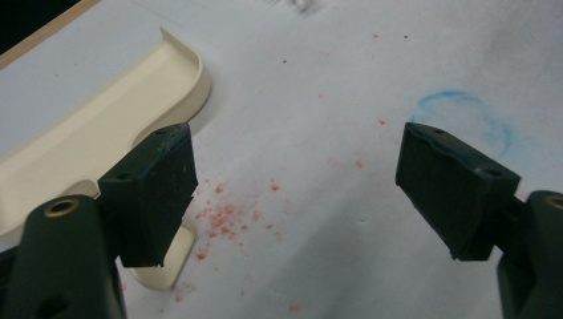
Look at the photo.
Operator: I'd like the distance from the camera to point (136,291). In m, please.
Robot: Approx. 0.144 m.
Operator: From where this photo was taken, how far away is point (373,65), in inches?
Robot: Approx. 7.2 in.
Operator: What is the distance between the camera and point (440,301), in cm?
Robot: Approx. 11.3 cm.
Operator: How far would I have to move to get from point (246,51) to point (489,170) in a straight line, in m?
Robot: Approx. 0.188 m.
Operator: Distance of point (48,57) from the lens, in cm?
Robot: Approx. 29.4 cm.
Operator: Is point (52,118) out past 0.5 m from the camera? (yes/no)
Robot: No.
